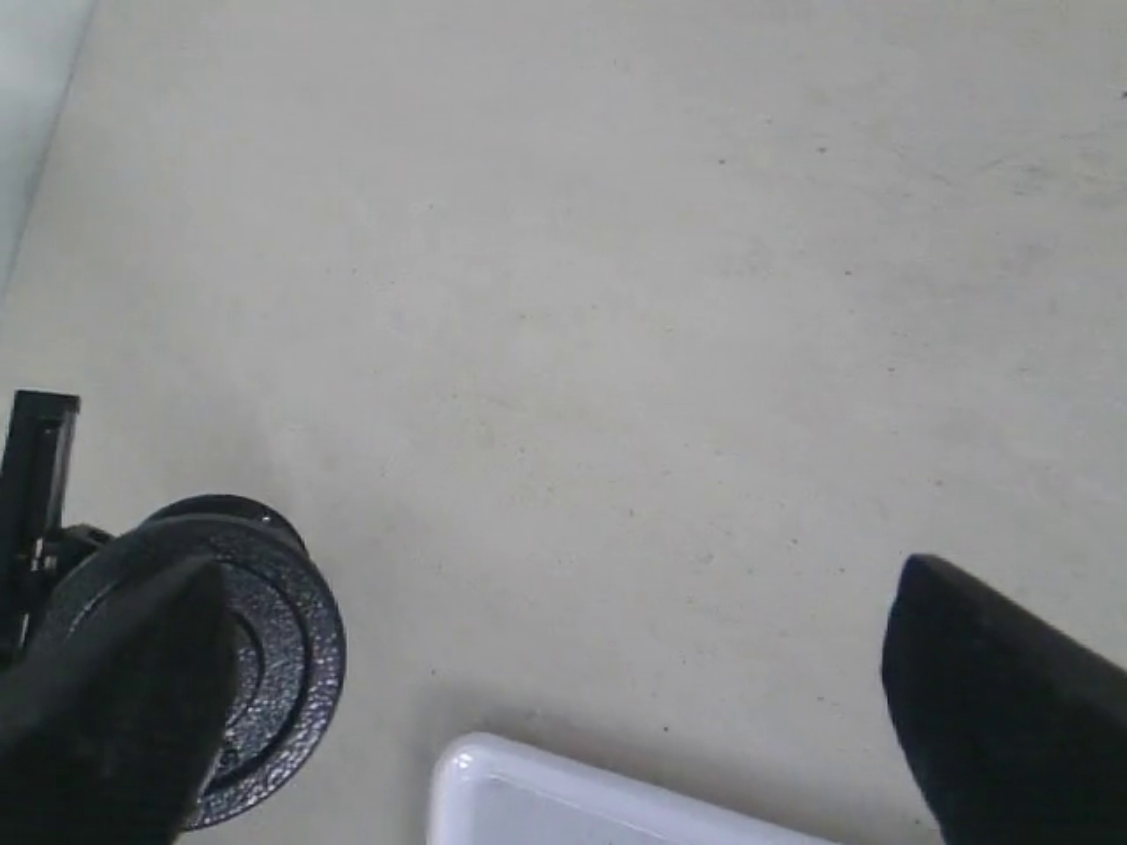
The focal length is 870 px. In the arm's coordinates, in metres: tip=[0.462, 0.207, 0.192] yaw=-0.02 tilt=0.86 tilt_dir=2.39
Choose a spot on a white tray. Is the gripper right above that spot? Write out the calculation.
White tray: pixel (499, 791)
Spot straight below the gripper: (967, 577)
Offset right in the image ≈ -0.193 m
Offset up in the image ≈ -0.096 m
Image right, in the arm's axes = (cos(yaw), sin(yaw)) = (cos(-0.02), sin(-0.02)) = (1.000, -0.020)
Image up, in the arm's axes = (-sin(yaw), cos(yaw)) = (0.020, 1.000)
Move = offset right * image right + offset up * image up = -0.193 * (1.000, -0.020) + (-0.096) * (0.020, 1.000) = (-0.195, -0.092) m
Target = tip + move = (0.462, 0.207) + (-0.195, -0.092) = (0.267, 0.115) m
Distance to move = sqrt((-0.195)^2 + (-0.092)^2) = 0.216 m
Lined up (within 0.02 m)? 0.216 >= 0.02, so no
